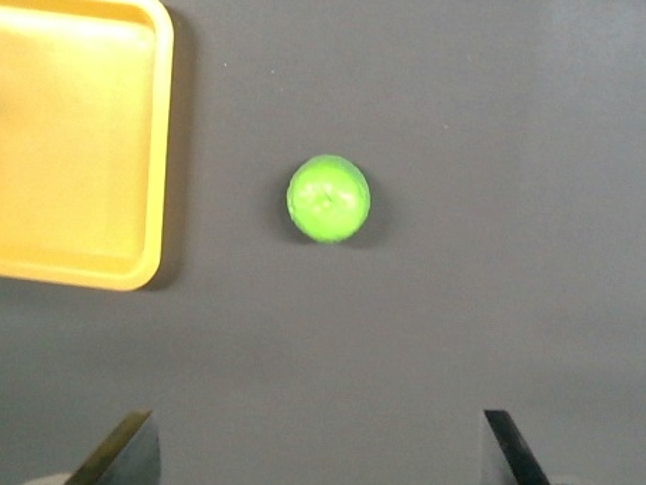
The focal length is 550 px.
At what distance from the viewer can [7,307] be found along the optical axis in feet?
1.821

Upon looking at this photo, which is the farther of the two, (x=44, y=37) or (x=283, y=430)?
(x=283, y=430)

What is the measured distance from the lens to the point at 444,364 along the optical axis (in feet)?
1.796

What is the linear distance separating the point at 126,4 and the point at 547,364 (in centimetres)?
51.6

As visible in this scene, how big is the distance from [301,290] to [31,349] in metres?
0.282

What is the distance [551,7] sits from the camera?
0.474 m

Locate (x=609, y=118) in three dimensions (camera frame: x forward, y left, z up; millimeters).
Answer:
(491, -265, 115)

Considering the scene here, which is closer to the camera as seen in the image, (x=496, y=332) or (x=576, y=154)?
(x=576, y=154)

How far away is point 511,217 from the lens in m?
0.514

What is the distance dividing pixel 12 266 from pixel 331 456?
0.366m

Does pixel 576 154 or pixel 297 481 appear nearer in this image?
pixel 576 154

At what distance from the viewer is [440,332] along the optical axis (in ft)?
1.775

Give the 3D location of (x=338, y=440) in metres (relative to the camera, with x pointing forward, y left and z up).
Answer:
(0.570, -0.017, -0.206)

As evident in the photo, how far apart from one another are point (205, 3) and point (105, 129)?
0.148 metres

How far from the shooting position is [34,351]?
56.3cm

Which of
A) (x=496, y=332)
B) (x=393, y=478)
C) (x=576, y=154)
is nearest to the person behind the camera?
(x=576, y=154)

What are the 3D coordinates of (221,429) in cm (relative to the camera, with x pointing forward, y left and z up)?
(57.2, 10.5, -19.4)

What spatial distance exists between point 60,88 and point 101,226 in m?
0.132

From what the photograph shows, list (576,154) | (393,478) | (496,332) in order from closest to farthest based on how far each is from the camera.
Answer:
(576,154) < (496,332) < (393,478)

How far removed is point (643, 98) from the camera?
48.6 centimetres

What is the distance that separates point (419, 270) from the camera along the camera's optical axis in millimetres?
529

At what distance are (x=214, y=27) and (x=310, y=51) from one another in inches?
3.49

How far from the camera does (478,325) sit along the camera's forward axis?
21.18 inches
